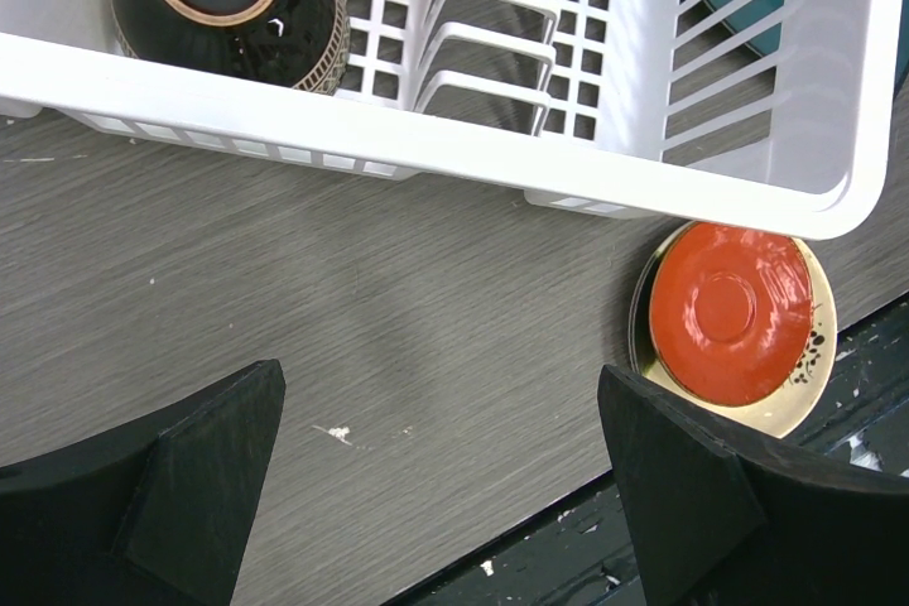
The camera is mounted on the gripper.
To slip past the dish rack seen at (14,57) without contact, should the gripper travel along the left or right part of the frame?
Right.
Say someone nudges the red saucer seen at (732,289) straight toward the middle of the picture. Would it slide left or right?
Left.
